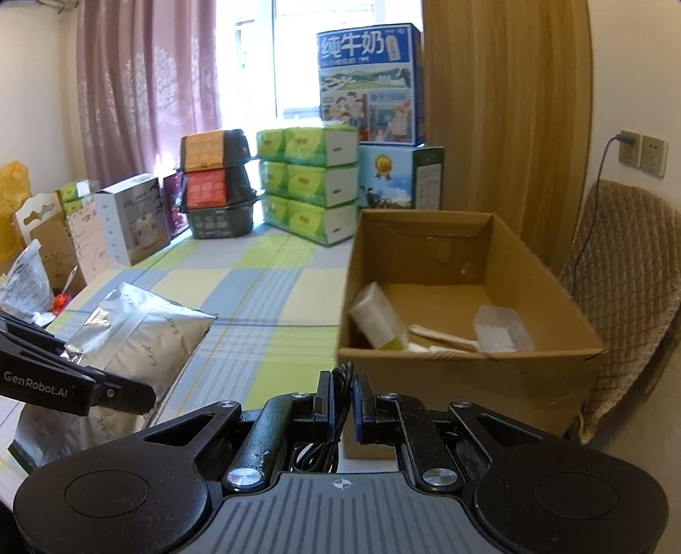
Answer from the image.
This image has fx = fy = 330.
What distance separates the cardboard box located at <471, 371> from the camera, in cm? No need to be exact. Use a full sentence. From the viewpoint of this photo, the cardboard box located at <471, 371> is 21 centimeters away.
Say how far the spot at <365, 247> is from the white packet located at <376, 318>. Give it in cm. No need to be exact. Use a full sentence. The distance separating the spot at <365, 247> and the white packet located at <376, 318> is roughly 23 centimeters.
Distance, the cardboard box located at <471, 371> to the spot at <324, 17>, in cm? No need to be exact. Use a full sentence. Measured point to point, the cardboard box located at <471, 371> and the spot at <324, 17> are 194 centimeters apart.
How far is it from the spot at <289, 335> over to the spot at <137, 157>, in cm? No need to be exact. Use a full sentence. The Euclidean distance from the spot at <289, 335> to the spot at <137, 157> measures 171 centimeters.
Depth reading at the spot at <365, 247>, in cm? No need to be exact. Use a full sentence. From the viewpoint of this photo, the spot at <365, 247> is 53 centimeters away.
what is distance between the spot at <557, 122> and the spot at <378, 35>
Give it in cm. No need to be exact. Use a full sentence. The straight-line distance between the spot at <557, 122> and the spot at <378, 35> is 53 centimeters.
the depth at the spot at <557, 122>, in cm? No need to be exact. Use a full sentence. By my estimate, the spot at <557, 122> is 70 centimeters from the camera.
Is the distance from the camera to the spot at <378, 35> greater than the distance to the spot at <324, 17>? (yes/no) No.
